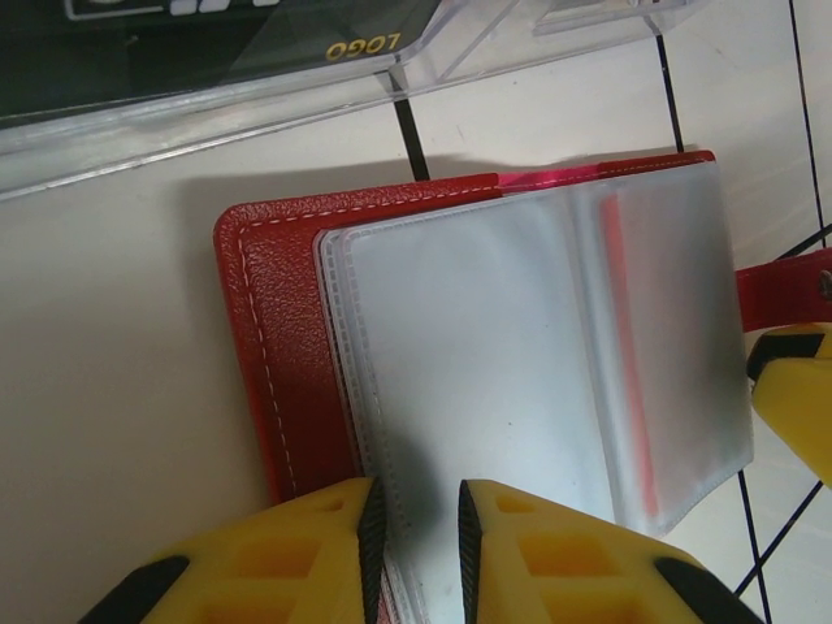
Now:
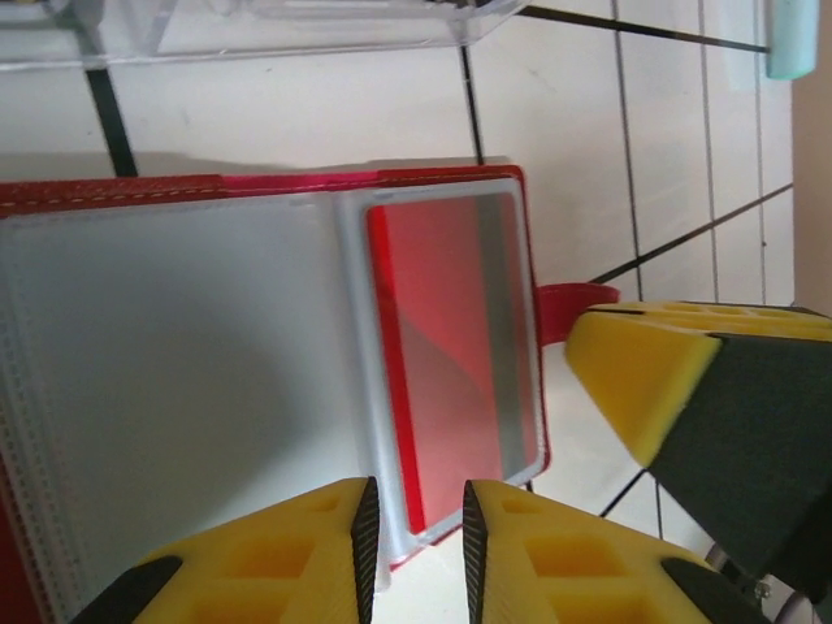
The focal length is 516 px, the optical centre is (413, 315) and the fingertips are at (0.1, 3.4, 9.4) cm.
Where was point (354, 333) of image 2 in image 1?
[590, 319]
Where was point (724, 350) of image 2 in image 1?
out of view
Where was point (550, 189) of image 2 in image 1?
[739, 171]
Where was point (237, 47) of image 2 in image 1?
[493, 67]
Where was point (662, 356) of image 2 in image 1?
out of view
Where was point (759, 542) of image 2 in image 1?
out of view
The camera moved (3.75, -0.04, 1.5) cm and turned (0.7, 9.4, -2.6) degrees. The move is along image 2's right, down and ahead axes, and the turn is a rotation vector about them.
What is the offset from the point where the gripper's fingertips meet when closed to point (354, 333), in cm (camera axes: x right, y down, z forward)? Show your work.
Match in image 1: (590, 319)
Lens distortion: small
Without the rotation = (590, 319) rotated by (-0.7, -9.4, 2.6) degrees = (499, 331)
Shift in x = 499 - 354 = 145 px
Pixels from centre = 499 - 413 = 86 px
Depth = (focal length · move right - pixels from centre · move ahead) / shift = (516 · 3.75 - 86 · 1.5) / 145 = (1935 - 129) / 145 = 1806 / 145 = 12.5 cm
Right of the camera = (x - centre x) · depth / focal length = (354 - 413) · 12.5 / 516 = -1.4 cm
Down from the camera = (y - centre y) · depth / focal length = (333 - 315) · 12.5 / 516 = 0.4 cm
From the fingertips = (right, down, depth) - fingertips = (-1.4, 0.4, 12.5) - (0.1, 3.4, 9.4) = (-1.5, -3.0, 3.1) cm
Would the fingertips close on that exact spot? no
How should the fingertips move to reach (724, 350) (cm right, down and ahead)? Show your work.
Match in image 1: out of view, so can't triangulate
Depth by eye ≈ 11.3 cm
Right of the camera = (x - centre x) · depth / focal length = (724 - 413) · 11.3 / 516 = 6.8 cm
Down from the camera = (y - centre y) · depth / focal length = (350 - 315) · 11.3 / 516 = 0.8 cm
From the fingertips = (right, down, depth) - fingertips = (6.8, 0.8, 11.3) - (0.1, 3.4, 9.4) = (6.7, -2.6, 1.9) cm
Would the fingertips close on that exact spot? no
